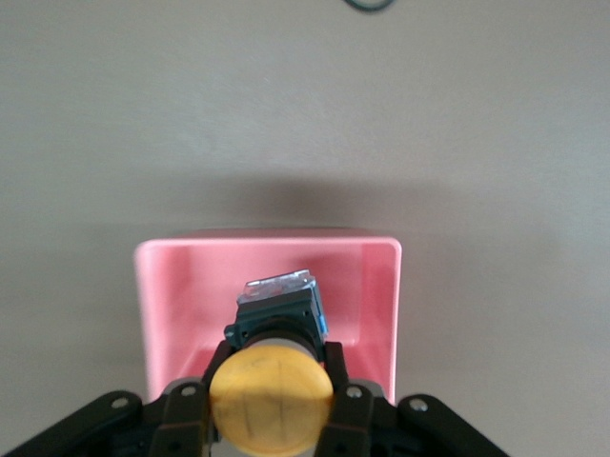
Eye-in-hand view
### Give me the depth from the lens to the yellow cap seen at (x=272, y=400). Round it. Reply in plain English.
Roughly 0.11 m.

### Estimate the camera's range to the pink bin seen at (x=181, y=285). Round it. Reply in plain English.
I'd say 0.25 m.

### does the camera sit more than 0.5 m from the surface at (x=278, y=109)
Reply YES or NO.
NO

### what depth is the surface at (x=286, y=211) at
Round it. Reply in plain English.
The surface at (x=286, y=211) sits about 0.27 m away.

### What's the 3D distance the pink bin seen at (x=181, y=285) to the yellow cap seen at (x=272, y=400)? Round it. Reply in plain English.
Looks like 0.16 m.

